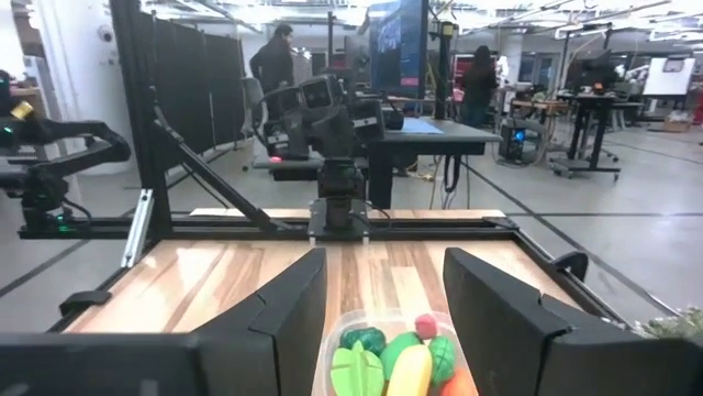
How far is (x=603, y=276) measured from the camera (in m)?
2.191

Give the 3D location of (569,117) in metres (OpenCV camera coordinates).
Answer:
(2.818, -1.083, 4.629)

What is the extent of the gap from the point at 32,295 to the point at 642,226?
4.184 m

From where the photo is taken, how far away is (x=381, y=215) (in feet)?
2.765

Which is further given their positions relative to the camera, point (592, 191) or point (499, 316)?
point (592, 191)

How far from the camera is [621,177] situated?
4211 mm

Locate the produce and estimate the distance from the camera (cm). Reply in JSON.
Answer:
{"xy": [398, 363], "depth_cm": 33.0}

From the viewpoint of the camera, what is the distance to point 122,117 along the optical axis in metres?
3.825

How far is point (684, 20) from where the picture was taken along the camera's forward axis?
173.67 inches

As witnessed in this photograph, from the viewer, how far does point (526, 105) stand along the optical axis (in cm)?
473.6

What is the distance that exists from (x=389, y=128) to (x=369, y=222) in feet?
1.643

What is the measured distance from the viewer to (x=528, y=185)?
3855 millimetres

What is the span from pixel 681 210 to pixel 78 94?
580.5cm

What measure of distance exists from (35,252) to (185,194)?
3.743 ft

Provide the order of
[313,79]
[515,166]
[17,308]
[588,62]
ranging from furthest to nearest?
1. [515,166]
2. [588,62]
3. [17,308]
4. [313,79]

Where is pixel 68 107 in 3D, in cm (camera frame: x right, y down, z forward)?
(-279.2, -91.2, 347.1)

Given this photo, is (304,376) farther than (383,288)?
No

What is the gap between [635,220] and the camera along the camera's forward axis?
9.838 feet
